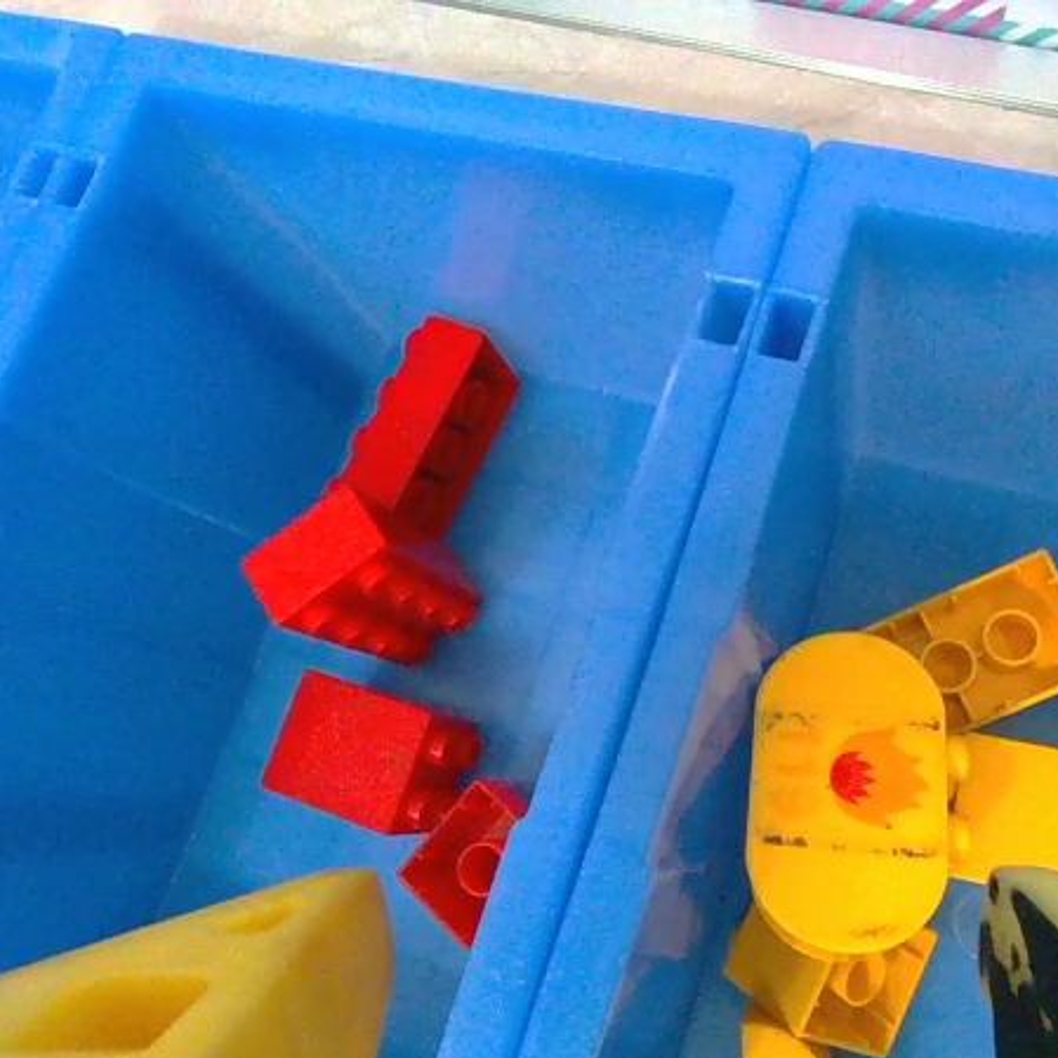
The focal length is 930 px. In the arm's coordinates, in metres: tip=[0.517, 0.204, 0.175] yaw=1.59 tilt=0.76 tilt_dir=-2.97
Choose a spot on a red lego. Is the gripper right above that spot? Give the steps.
Red lego: pixel (451, 873)
Where the gripper would land: (745, 883)
Gap right in the image ~ -0.077 m
Gap up in the image ~ 0.001 m
Image right, in the arm's axes = (cos(yaw), sin(yaw)) = (cos(1.59), sin(1.59)) = (-0.019, 1.000)
Image up, in the arm's axes = (-sin(yaw), cos(yaw)) = (-1.000, -0.019)
Move = gap right * image right + gap up * image up = -0.077 * (-0.019, 1.000) + 0.001 * (-1.000, -0.019) = (0.000, -0.077) m
Target = tip + move = (0.517, 0.204) + (0.000, -0.077) = (0.517, 0.127) m
Distance to move = sqrt(0.000**2 + (-0.077)**2) = 0.077 m
Lined up (within 0.02 m)? 0.077 >= 0.02, so no
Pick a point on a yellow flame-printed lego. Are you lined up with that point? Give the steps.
Yellow flame-printed lego: pixel (849, 825)
Where the gripper would land: (745, 883)
Gap right in the image ~ 0.020 m
Gap up in the image ~ 0.011 m
Image right, in the arm's axes = (cos(yaw), sin(yaw)) = (cos(1.59), sin(1.59)) = (-0.019, 1.000)
Image up, in the arm's axes = (-sin(yaw), cos(yaw)) = (-1.000, -0.019)
Move = gap right * image right + gap up * image up = 0.020 * (-0.019, 1.000) + 0.011 * (-1.000, -0.019) = (-0.011, 0.020) m
Target = tip + move = (0.517, 0.204) + (-0.011, 0.020) = (0.506, 0.224) m
Distance to move = sqrt((-0.011)**2 + 0.020**2) = 0.023 m
Lined up (within 0.02 m)? 0.023 >= 0.02, so no
